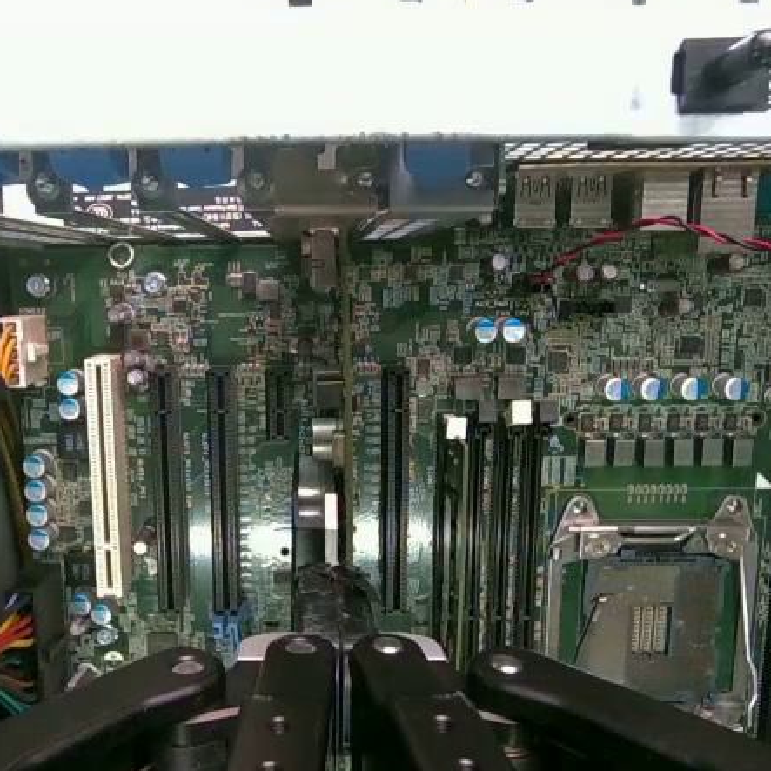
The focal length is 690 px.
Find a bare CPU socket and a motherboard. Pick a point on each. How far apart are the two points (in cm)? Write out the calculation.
Bare CPU socket: at (653, 608), depth: about 25.1 cm
Motherboard: at (578, 354), depth: about 24.1 cm
Difference across the image: about 9.9 cm
Depth difference = 25.1 - 24.1 = 1.0 cm
Straight-line distance = sqrt(difference across the image^2 + depth difference^2) = sqrt(9.9^2 + 1.0^2) = 10.0 cm
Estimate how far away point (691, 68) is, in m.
0.09
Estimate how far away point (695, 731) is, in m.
0.08
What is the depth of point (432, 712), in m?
0.09
